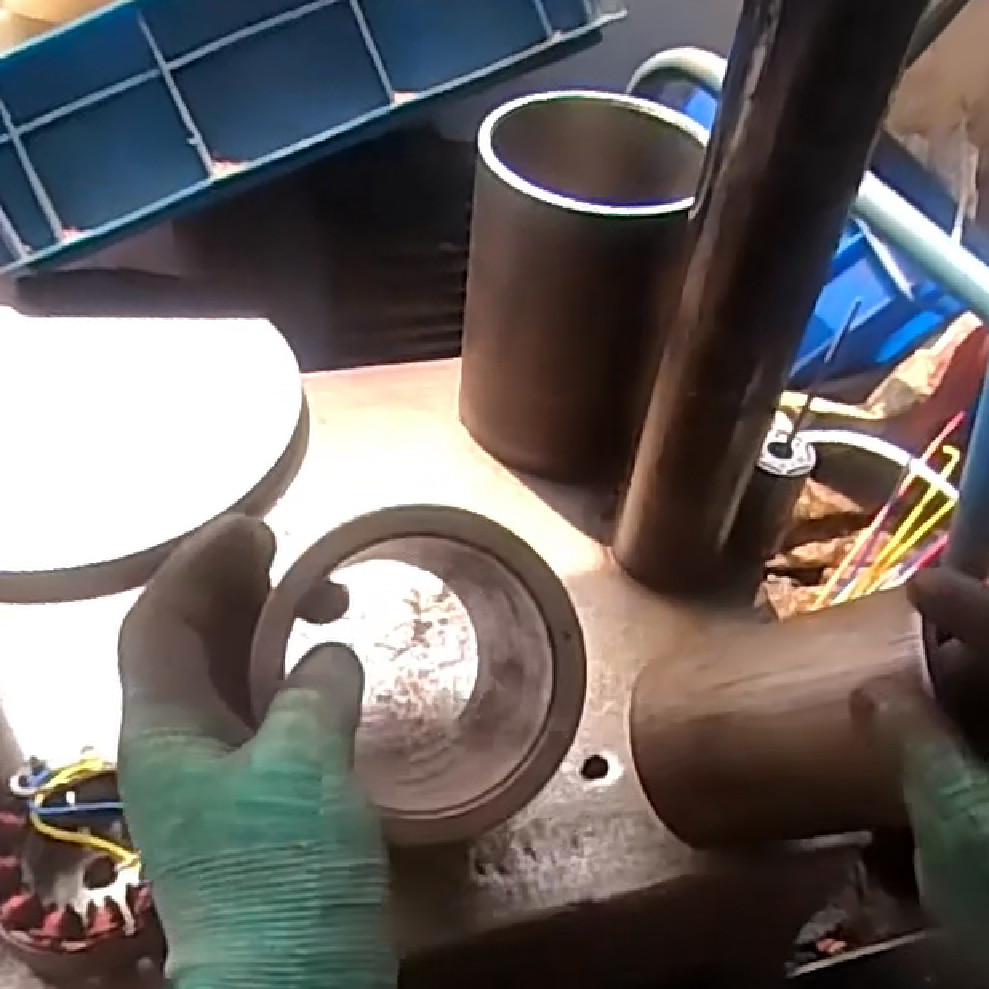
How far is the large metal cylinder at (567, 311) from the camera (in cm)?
61.4
